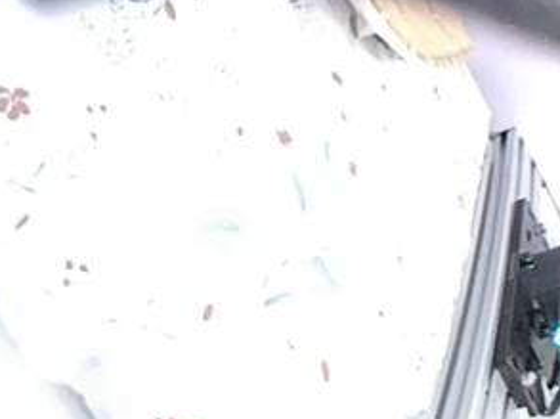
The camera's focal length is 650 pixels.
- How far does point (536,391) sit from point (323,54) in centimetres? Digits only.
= 27.6
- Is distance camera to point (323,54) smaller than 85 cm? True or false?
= True.
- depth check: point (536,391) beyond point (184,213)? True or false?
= True.
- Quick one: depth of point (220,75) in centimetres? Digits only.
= 28.3
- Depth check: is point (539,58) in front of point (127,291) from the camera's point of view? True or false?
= False.
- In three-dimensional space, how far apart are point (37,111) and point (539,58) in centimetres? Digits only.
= 54.3
